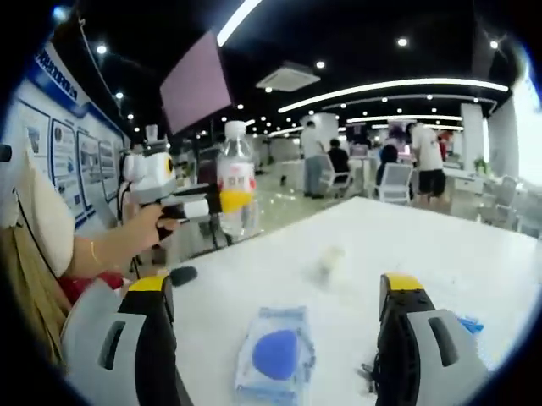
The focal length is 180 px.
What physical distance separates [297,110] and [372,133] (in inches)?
97.64

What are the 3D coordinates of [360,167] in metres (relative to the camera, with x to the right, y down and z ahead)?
(1.750, -0.669, 3.343)

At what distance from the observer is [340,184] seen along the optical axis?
281.2 cm

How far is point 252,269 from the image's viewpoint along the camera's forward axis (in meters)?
0.51

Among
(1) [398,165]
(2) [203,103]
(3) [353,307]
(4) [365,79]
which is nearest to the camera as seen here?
(3) [353,307]

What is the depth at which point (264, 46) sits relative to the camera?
6.706 ft

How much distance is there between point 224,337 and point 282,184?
5.13 metres

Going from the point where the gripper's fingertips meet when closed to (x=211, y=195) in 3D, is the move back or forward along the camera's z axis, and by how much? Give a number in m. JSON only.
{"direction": "forward", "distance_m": 0.102}

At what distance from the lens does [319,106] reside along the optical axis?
503.7 centimetres

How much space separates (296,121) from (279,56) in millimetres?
2886

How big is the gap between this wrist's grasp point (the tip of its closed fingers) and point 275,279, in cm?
36.1

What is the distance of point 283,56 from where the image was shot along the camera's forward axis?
236.4 cm

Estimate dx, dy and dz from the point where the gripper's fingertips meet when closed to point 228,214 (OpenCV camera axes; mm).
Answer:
(-77, -34, 121)

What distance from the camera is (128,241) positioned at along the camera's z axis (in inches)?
8.04

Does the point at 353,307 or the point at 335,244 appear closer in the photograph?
the point at 353,307

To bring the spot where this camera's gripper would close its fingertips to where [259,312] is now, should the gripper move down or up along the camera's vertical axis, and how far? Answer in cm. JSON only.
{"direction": "down", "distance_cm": 19.1}

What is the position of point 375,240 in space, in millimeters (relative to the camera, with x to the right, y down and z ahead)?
(367, 149, 570)

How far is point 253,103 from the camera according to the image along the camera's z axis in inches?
189.07

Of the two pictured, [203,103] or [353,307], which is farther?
[203,103]

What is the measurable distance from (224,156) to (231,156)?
1.1cm

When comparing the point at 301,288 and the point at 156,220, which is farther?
the point at 301,288

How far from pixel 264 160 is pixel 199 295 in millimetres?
5286

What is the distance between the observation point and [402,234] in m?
0.56

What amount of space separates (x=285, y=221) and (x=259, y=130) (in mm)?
3536

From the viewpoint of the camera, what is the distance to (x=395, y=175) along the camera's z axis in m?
1.89

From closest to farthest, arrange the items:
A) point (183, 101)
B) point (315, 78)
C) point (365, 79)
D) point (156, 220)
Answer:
point (156, 220), point (183, 101), point (315, 78), point (365, 79)

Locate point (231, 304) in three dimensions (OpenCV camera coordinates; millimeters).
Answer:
(-102, 250, 364)
